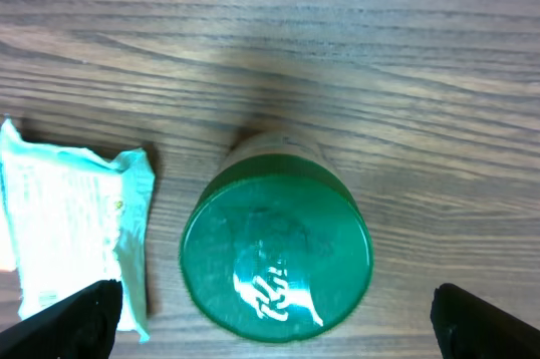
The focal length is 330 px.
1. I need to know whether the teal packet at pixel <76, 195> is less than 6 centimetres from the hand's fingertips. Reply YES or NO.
NO.
